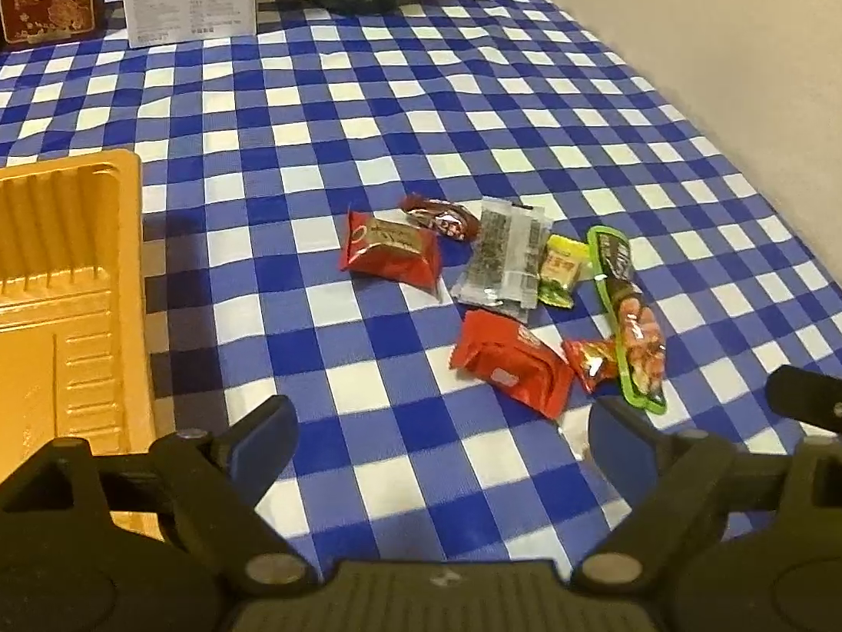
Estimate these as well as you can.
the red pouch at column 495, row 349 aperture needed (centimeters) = 3
